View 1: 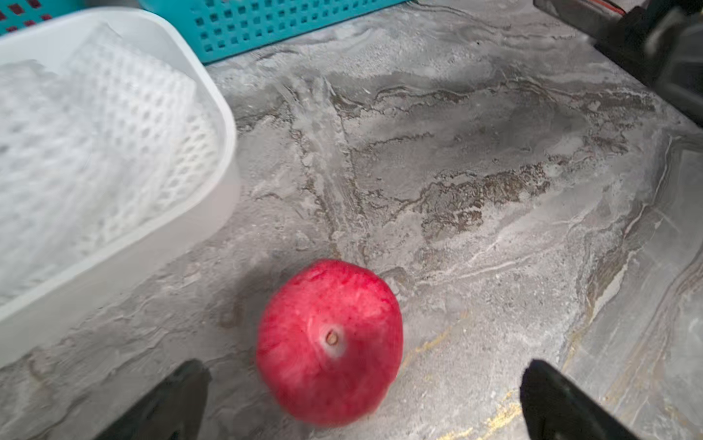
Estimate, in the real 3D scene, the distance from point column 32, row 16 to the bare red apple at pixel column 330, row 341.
~29.0 centimeters
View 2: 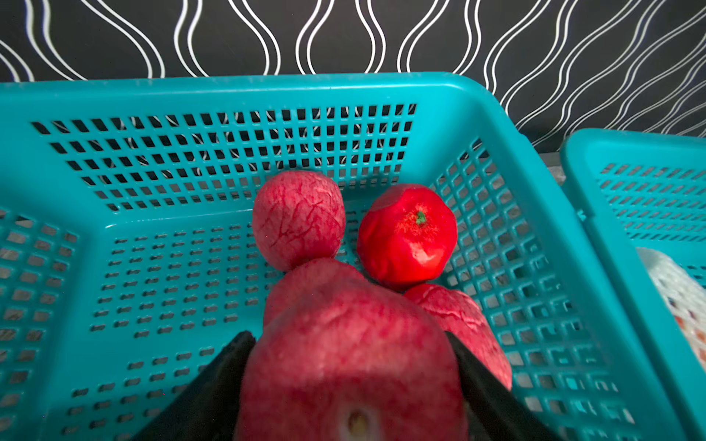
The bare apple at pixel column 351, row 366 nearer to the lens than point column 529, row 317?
Yes
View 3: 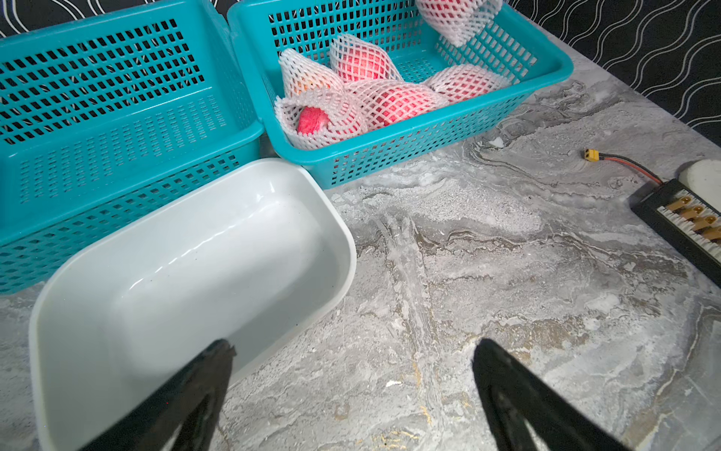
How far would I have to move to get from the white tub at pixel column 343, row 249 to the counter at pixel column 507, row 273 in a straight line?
19.3 centimeters or so.
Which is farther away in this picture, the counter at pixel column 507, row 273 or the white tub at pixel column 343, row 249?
The counter is deeper.
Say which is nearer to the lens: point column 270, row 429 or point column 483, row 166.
point column 270, row 429
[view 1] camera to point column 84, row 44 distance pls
Roughly 19.1 centimeters from the viewpoint.
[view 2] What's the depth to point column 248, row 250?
Point column 248, row 250 sits about 20.9 centimeters away.
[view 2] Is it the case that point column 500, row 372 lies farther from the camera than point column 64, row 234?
No
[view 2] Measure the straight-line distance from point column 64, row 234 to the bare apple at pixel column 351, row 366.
That's roughly 24.4 centimeters.
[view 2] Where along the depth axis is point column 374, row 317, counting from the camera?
About 6.9 centimeters from the camera.
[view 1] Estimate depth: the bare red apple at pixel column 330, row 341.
Somewhere near 14.8 centimeters.
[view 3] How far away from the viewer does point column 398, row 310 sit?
That's 26.4 centimeters.
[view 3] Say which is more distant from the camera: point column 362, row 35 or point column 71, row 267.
That's point column 362, row 35.
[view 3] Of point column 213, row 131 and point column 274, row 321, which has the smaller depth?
The closer one is point column 274, row 321.
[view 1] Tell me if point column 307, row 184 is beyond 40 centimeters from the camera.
No
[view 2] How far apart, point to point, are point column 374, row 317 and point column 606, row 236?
Roughly 12.9 centimeters.
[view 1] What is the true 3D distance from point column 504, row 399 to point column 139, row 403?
The distance is about 19.9 centimeters.
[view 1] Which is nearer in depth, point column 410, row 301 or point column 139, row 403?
I'd say point column 139, row 403.
